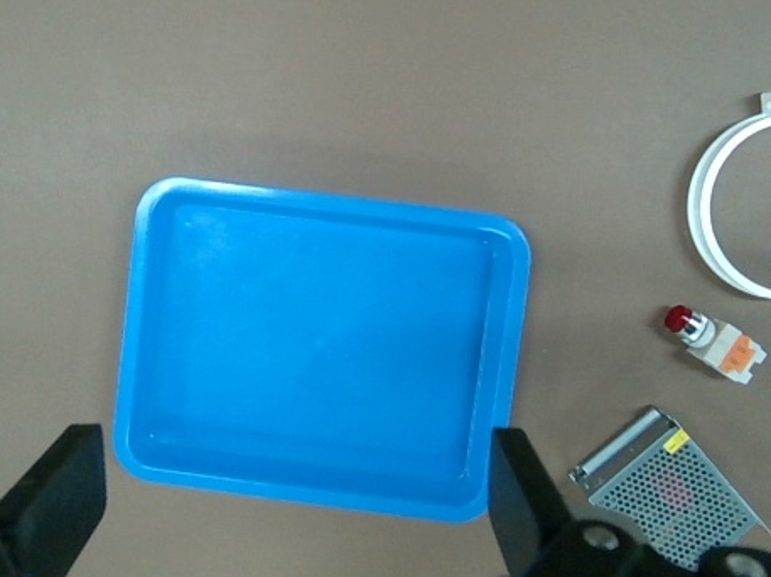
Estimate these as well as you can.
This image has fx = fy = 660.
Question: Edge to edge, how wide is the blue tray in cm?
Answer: ~33.0 cm

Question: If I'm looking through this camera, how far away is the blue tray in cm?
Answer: ~57.9 cm

